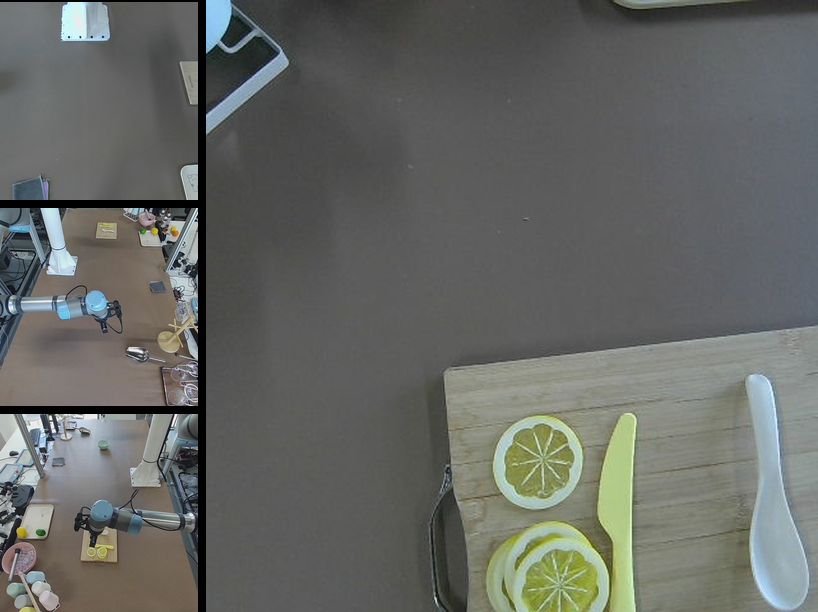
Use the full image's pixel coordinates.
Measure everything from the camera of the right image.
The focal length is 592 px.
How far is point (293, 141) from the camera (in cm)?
41.8
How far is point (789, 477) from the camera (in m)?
0.40
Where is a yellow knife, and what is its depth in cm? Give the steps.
Pixel: (614, 523)
Endpoints: (597, 512), (632, 512)
Size in the image = 632 - 597 = 35 px
Actual size: about 2.2 cm
Distance from the camera = focal length * actual size / size in the image = 592 * 2.2 / 35 = 37.2 cm
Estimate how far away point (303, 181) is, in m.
0.41
